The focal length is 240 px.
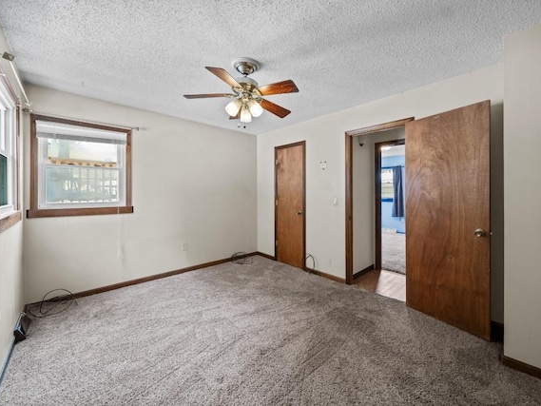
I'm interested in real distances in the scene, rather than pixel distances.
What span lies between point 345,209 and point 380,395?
84.0 inches

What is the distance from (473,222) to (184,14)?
2.72m

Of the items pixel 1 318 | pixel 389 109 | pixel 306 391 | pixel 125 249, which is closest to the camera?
pixel 306 391

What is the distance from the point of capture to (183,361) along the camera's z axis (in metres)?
1.79

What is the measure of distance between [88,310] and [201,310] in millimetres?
1175

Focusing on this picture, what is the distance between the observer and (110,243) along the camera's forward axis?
3153mm

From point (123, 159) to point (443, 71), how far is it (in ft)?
12.6

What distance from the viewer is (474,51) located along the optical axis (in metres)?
1.84

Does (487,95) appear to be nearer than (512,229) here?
No

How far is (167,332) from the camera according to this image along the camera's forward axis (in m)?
2.18

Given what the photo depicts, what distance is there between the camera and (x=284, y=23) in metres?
1.60

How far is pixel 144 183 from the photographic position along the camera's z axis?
339 centimetres

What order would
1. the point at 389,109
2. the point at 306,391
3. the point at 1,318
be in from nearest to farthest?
1. the point at 306,391
2. the point at 1,318
3. the point at 389,109

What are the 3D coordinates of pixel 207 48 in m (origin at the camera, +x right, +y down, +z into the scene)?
(-0.49, -1.22, 1.89)

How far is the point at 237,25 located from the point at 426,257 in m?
2.61

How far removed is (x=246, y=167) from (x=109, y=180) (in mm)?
2142

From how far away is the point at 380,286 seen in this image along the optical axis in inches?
122

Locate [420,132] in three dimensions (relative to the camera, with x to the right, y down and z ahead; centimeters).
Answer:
(152, -71, 230)

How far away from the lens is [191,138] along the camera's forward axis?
12.5 ft

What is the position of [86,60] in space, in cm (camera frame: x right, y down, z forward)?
(-160, -124, 216)

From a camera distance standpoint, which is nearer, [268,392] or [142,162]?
[268,392]

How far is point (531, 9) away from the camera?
1.39 metres

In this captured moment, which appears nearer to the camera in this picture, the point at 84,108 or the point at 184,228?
the point at 84,108
